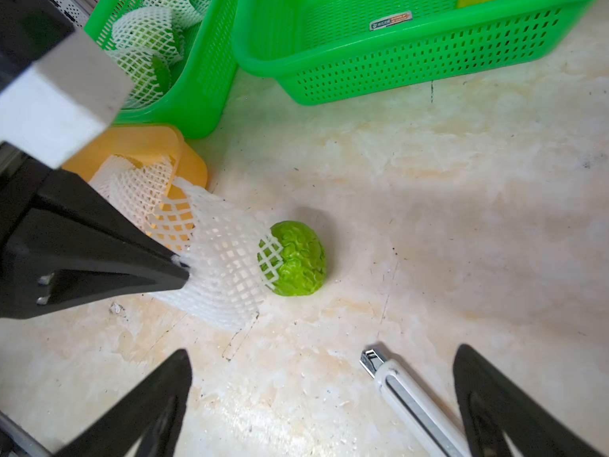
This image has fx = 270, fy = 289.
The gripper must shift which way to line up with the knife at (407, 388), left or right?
Right.
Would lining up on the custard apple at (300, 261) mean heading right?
No.
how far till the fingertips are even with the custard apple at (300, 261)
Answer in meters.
~0.13 meters.
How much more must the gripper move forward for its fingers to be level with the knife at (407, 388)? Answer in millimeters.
~73 millimeters.
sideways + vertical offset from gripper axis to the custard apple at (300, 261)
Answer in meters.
Left 0.02 meters, then down 0.05 meters.
